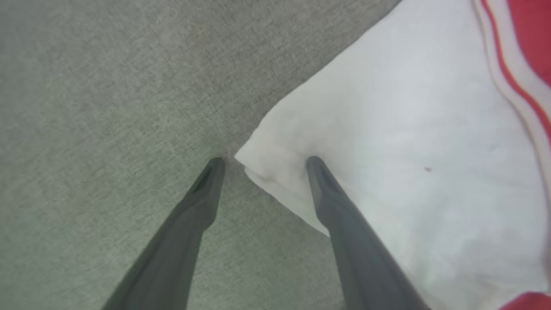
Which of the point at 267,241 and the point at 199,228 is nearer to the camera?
the point at 199,228

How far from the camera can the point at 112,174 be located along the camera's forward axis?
0.344 ft

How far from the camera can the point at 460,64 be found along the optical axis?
0.316 ft

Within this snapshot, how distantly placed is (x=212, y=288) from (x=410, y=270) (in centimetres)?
11.3

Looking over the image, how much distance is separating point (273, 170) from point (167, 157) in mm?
53

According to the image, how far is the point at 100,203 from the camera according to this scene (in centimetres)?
10.7

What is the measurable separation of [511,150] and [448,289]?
8.4cm

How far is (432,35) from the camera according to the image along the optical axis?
0.309 ft

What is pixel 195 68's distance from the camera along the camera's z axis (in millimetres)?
96

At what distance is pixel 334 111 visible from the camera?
9.9 centimetres

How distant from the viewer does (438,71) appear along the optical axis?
0.097 meters

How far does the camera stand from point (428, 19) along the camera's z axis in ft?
0.306

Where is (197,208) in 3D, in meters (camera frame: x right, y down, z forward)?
(-0.028, 0.022, 0.074)

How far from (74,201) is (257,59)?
12.1 cm

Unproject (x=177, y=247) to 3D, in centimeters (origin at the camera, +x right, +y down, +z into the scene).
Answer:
(-3.0, 3.1, 6.3)

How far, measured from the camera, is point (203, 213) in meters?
0.077

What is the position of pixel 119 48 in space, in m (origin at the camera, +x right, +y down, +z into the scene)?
(-0.073, -0.046, 0.095)

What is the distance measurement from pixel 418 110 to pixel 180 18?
0.118 metres

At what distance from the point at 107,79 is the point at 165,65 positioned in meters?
0.030

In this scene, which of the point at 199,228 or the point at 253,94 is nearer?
the point at 199,228
